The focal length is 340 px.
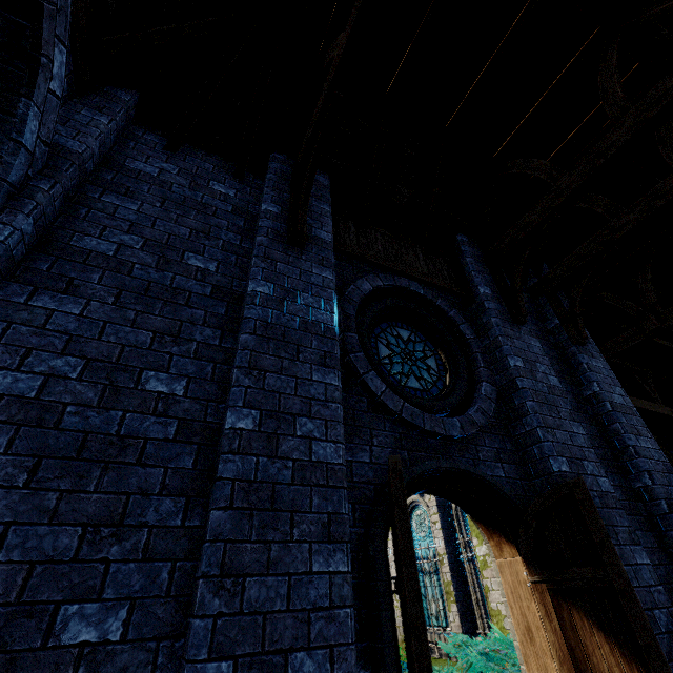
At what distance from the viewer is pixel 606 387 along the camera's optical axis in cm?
579

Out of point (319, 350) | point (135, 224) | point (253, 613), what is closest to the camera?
point (253, 613)

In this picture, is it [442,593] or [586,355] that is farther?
[442,593]

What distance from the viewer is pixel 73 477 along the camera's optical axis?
224 cm

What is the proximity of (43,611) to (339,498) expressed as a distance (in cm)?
183

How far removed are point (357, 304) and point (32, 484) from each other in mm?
3546

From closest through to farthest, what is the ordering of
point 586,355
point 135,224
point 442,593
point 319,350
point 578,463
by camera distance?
point 319,350
point 135,224
point 578,463
point 586,355
point 442,593

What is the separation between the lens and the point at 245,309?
11.0 feet

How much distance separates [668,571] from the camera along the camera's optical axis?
4.27 m

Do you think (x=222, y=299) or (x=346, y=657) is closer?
(x=346, y=657)

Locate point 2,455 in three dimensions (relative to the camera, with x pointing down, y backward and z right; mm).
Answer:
(761, -2146, -2130)

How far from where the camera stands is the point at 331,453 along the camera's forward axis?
112 inches

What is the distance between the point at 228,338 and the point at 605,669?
445 centimetres

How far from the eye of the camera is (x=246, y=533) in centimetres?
224

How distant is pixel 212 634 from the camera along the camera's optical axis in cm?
189

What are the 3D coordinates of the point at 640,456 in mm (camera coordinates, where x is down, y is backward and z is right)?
(1792, -5008, 4531)

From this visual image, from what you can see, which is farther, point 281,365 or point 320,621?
point 281,365

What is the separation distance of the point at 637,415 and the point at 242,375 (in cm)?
663

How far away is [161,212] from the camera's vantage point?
395 cm

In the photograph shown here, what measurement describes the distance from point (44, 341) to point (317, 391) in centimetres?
221

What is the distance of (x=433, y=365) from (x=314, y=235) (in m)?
2.57

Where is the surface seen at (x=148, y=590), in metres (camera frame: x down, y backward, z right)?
(1.58, -2.09, -1.17)

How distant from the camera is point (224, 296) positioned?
3658 mm
